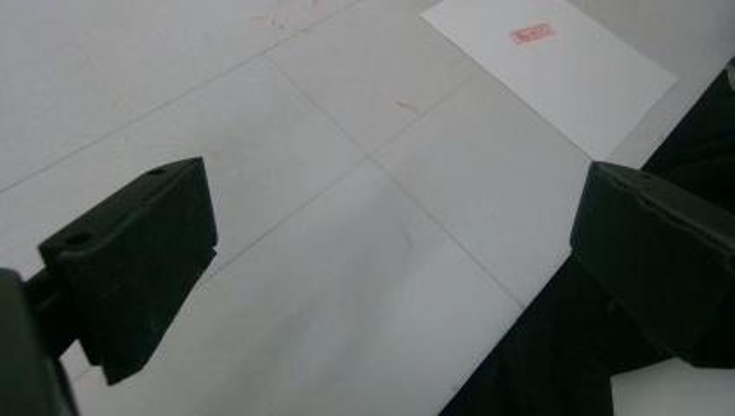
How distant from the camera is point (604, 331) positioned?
0.18 metres

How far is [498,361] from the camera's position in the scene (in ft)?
0.54

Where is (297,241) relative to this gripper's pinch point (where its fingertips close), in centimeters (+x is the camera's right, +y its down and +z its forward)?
(-3.8, 2.0, 6.9)

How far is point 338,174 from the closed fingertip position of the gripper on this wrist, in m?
0.09

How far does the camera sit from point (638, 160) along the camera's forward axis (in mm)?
222

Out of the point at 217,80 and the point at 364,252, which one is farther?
the point at 217,80

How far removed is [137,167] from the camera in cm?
18.2

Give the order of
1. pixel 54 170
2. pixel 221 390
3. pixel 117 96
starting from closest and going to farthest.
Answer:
1. pixel 221 390
2. pixel 54 170
3. pixel 117 96

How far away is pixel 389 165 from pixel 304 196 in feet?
0.16

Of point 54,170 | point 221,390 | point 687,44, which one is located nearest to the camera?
point 221,390

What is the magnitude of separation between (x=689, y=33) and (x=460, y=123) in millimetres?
211

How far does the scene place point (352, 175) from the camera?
0.638ft

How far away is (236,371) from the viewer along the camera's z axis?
151mm

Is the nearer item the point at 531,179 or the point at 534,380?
the point at 534,380

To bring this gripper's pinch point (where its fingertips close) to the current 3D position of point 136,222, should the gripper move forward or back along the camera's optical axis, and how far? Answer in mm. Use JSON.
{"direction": "back", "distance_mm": 42}

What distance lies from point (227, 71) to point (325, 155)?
3.02 inches

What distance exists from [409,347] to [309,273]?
0.06 meters

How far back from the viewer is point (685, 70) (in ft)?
0.85

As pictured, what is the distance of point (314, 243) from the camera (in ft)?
0.58

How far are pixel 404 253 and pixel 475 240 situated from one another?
0.04 meters

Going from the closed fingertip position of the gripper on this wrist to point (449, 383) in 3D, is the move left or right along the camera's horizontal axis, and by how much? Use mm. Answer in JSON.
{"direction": "right", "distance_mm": 30}

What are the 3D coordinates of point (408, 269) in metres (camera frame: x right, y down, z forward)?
(0.019, 0.029, 0.177)

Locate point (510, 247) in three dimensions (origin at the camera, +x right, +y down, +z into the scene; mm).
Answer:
(72, 19, 189)

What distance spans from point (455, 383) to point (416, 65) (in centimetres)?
17.9

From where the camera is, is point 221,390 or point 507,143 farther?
point 507,143

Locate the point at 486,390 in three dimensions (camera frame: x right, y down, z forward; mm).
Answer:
(51, 78, 160)

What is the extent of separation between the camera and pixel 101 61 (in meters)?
0.20
